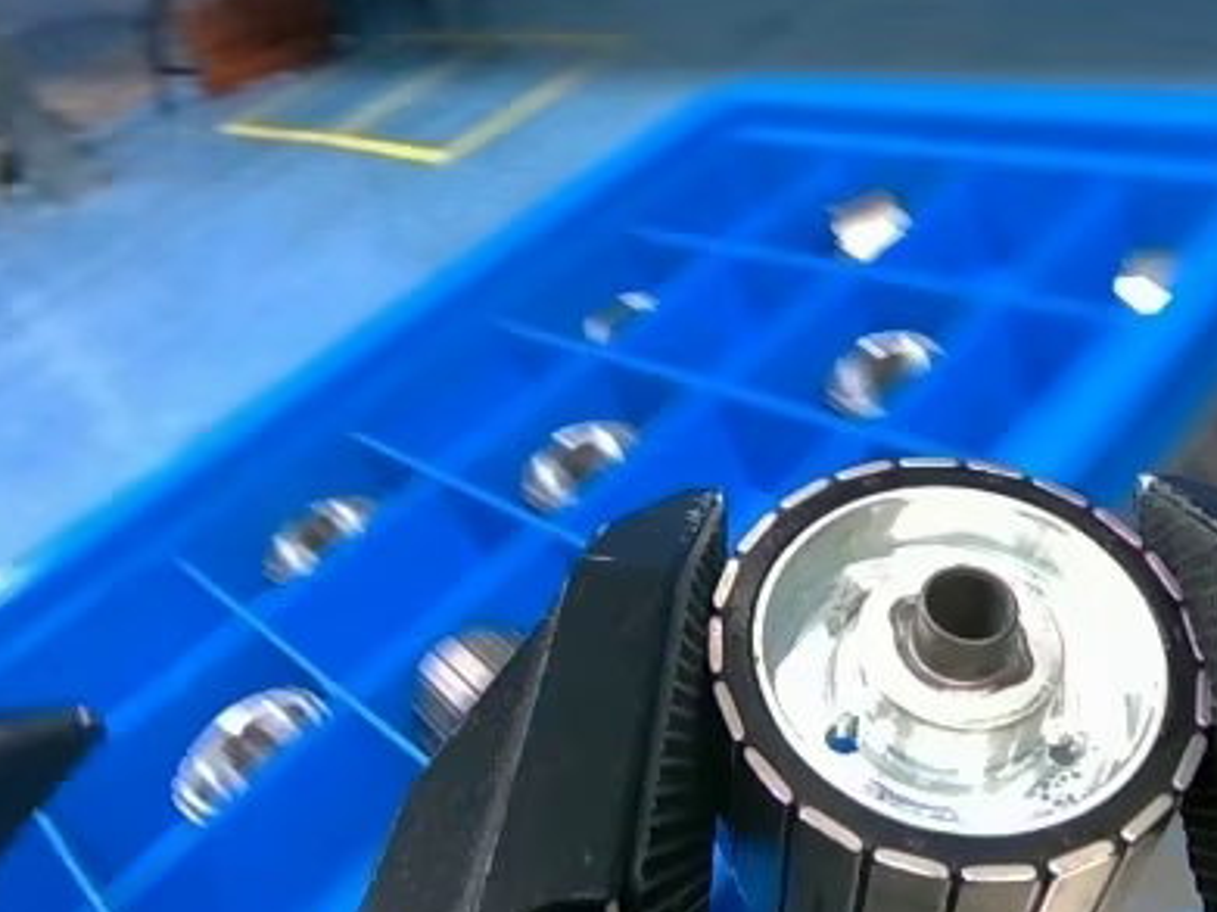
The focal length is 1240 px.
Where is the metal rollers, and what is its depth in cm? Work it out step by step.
Pixel: (963, 711)
Endpoints: (746, 765), (1203, 683)
Apparent size = √((1203 − 746)² + (765 − 683)²) = 464 px
Real size ≈ 3.1 cm
Depth = focal length × real size ÷ apparent size = 1240 × 3.1 ÷ 464 = 8.3 cm
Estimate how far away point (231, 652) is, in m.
0.298
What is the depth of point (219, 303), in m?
0.613
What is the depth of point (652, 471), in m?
0.313
